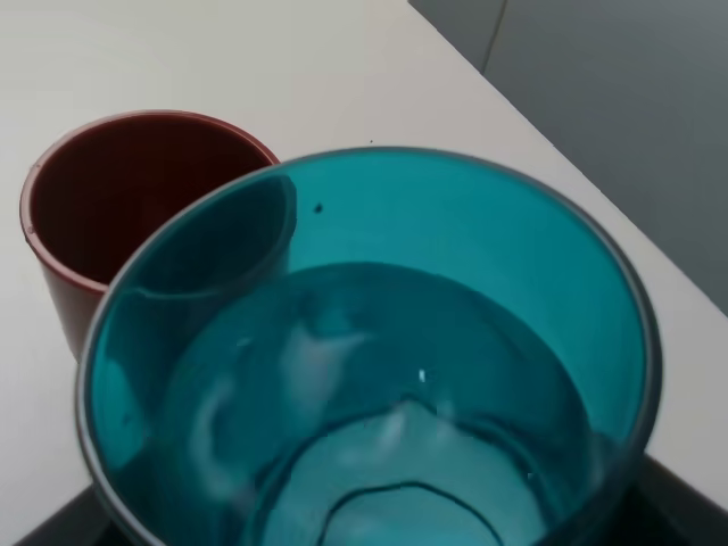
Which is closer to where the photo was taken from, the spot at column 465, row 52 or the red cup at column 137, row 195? the red cup at column 137, row 195
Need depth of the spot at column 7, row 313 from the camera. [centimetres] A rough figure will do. 30 centimetres
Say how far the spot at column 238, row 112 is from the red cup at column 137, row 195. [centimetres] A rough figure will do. 13 centimetres
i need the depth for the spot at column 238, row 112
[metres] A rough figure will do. 0.39 metres
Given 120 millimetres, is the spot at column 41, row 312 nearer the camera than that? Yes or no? no
